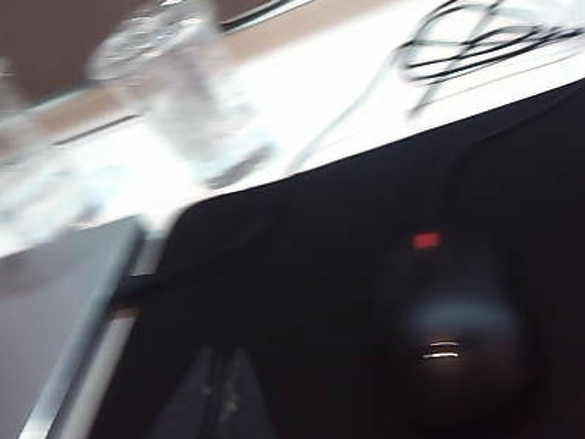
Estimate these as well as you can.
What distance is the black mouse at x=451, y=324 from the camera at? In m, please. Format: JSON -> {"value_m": 0.246}
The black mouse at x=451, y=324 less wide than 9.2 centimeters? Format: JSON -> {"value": true}
